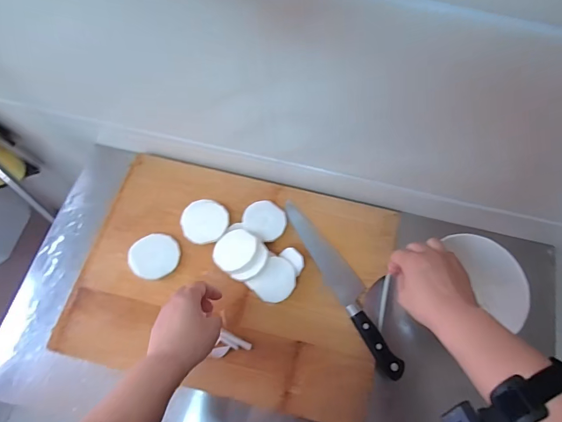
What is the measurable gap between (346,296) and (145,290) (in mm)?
293

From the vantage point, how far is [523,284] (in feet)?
1.57

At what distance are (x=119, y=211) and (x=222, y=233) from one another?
0.17 meters

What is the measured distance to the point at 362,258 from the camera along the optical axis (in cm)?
57.0

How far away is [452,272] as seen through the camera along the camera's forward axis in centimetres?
40.4

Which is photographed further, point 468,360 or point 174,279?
point 174,279

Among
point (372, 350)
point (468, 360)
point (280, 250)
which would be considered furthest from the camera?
point (280, 250)

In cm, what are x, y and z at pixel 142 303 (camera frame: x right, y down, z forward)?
(-20.0, 13.5, 57.1)

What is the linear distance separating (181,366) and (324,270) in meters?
0.25

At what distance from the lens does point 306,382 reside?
1.673ft

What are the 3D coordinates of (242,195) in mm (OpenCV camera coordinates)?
(-60, -25, 617)

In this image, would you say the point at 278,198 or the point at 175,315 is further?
the point at 278,198

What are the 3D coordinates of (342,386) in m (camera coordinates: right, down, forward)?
(0.084, 0.237, 0.503)

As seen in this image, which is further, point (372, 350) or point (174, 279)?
point (174, 279)

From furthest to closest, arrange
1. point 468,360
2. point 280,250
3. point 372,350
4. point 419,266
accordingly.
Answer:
point 280,250
point 372,350
point 419,266
point 468,360

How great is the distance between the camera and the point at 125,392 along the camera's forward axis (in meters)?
0.34

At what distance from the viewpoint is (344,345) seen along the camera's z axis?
517mm

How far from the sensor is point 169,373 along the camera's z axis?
1.225 ft

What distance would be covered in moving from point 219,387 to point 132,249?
0.23 meters

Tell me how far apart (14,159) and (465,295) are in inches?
32.68

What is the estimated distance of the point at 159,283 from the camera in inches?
22.50

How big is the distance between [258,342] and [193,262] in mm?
153

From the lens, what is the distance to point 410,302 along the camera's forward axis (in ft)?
1.34
